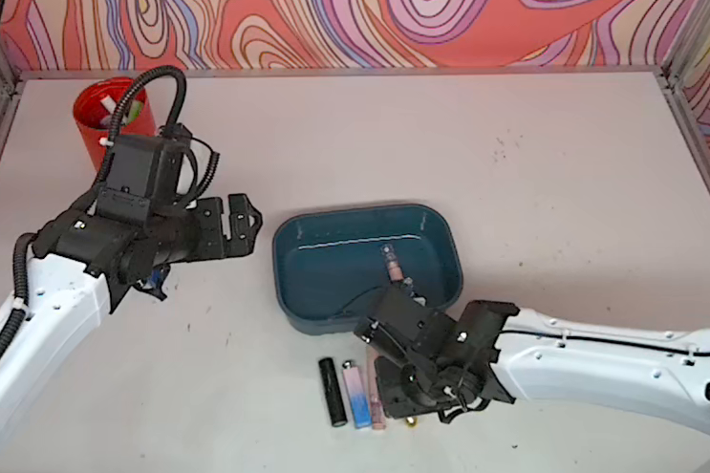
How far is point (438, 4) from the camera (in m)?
1.173
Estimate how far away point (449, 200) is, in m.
1.061
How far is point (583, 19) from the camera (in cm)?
119.3
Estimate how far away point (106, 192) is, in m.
0.623
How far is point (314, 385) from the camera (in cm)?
88.7
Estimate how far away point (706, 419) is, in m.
0.463
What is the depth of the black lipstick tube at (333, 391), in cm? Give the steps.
Edge pixels: (324, 355), (342, 427)
Real span ≈ 8.7 cm
Apparent span = √((342 − 324)² + (427 − 355)²) = 74 px
Focal length ≈ 700 px
Depth = focal length × real span / apparent span = 700 × 8.7 / 74 = 82.3 cm
